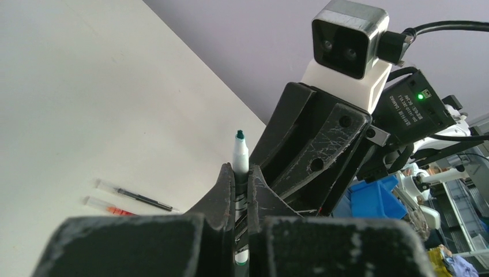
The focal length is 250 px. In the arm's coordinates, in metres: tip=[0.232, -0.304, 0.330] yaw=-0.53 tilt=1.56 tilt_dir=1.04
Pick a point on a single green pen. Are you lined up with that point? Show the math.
Single green pen: at (240, 151)
Going straight down, the gripper lands at: (100, 265)
Gap right in the picture ≈ -0.020 m, after correcting for the viewing angle (in raw pixels, the point is right of the landing spot)
Gap up in the picture ≈ -0.009 m, after correcting for the viewing angle (in raw pixels, the point is above the landing spot)
Picture right, in the arm's axes = (cos(yaw), sin(yaw)) = (cos(-0.53), sin(-0.53)) = (0.863, -0.506)
Picture up, in the arm's axes = (-sin(yaw), cos(yaw)) = (0.506, 0.863)
Move = gap right × picture right + gap up × picture up = -0.020 × (0.863, -0.506) + (-0.009) × (0.506, 0.863) = (-0.022, 0.002) m
New position = tip + move = (0.232, -0.304) + (-0.022, 0.002) = (0.210, -0.302) m
Length of the move = √((-0.022)² + 0.002²) = 0.022 m
Lined up (within 0.02 m)? 0.022 ≥ 0.02, so no
